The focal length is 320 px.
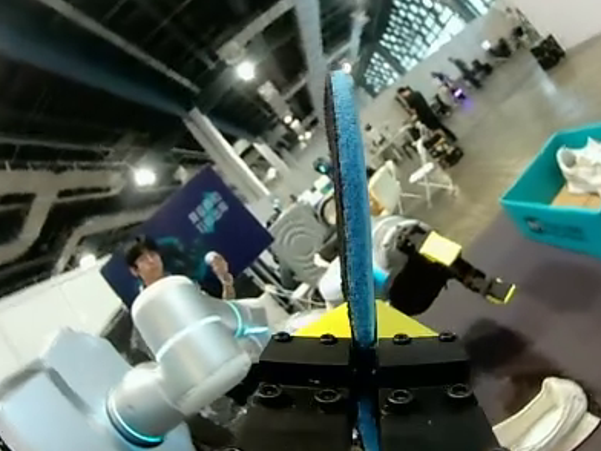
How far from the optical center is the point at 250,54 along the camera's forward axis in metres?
6.314

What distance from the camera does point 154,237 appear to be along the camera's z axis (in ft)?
6.137

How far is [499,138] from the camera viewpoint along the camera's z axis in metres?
3.618

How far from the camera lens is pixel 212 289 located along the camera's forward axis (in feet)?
6.332

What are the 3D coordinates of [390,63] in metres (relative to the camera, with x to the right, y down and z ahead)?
(2.041, -3.854, 6.787)

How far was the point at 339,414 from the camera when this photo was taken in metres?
0.068

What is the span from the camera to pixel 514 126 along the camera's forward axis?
135.28 inches

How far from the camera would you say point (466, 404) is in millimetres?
62

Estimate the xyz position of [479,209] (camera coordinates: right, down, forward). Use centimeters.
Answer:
(172.3, -12.5, 279.4)

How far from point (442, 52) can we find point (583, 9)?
11.306 ft

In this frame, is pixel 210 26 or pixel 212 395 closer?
pixel 212 395

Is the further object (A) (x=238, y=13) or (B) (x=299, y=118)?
(B) (x=299, y=118)

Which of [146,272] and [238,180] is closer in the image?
[146,272]

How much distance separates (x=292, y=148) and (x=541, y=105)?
5402 millimetres

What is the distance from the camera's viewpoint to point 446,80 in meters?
5.883

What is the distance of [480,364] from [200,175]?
1808 mm

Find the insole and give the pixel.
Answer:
[348, 252]

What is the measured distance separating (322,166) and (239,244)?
6.435 feet
